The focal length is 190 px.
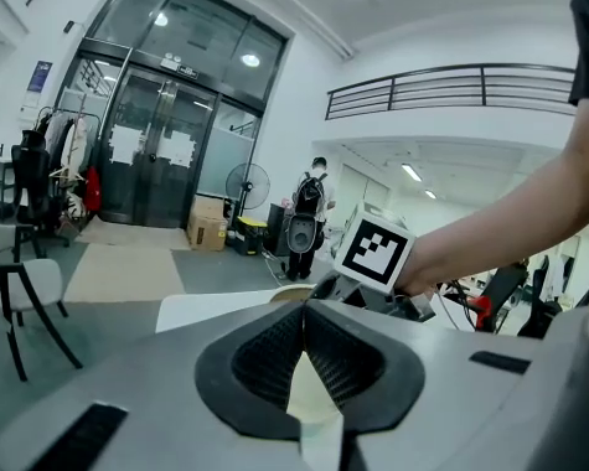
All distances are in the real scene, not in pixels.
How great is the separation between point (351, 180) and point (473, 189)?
11.331ft

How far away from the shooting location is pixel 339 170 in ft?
14.99

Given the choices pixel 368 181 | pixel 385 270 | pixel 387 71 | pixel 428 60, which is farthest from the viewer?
pixel 368 181

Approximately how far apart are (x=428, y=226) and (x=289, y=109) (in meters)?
5.57

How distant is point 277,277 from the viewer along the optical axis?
245.9cm

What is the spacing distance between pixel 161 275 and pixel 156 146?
206.4 cm

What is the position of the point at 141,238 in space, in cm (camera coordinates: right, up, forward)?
(-212.1, -9.9, 222.0)

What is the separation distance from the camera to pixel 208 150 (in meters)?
2.90

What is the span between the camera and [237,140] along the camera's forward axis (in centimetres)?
313.7

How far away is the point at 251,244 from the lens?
283.3 cm

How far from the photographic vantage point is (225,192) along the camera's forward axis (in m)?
3.34

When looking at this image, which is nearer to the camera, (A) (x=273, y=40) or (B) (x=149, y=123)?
(B) (x=149, y=123)

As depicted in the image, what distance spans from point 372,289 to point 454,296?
6.464 ft

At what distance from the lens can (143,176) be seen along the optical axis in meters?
2.38

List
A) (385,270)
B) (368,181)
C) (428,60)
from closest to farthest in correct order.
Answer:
(385,270) → (428,60) → (368,181)

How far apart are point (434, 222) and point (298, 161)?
4930mm

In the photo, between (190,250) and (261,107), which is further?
(261,107)

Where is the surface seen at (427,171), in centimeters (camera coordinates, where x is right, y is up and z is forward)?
(334.7, 153.3, 390.8)

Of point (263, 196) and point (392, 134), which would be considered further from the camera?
point (263, 196)

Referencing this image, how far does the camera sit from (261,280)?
2.25 metres

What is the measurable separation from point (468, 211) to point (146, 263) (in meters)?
7.41

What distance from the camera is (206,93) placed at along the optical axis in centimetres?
245.2

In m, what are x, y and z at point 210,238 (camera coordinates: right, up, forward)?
(-1.201, -0.062, 2.561)
